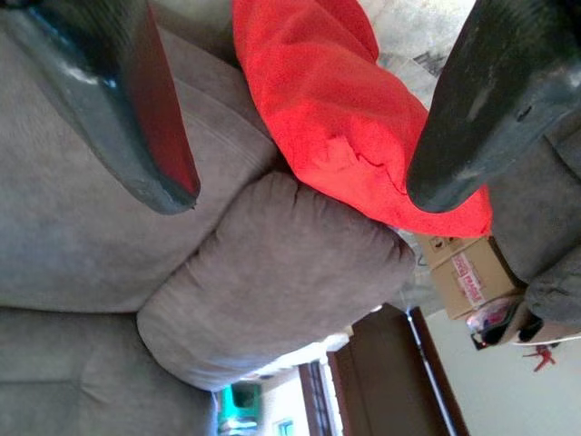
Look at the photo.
Operator: How far is the surface at (x=204, y=100) to the surface at (x=77, y=165) in meters? A rough figure will do. Reply in plain English.
Robot: Just about 0.17m.
Operator: Compare the depth of the surface at (x=411, y=103) and the surface at (x=205, y=347). Which is farther? Reply in plain English.
Robot: I think the surface at (x=205, y=347).
Operator: Tell me the distance between the camera and the surface at (x=432, y=184). (in meters) A rough figure will do. Reply in plain English.
Robot: The depth is 0.09m.
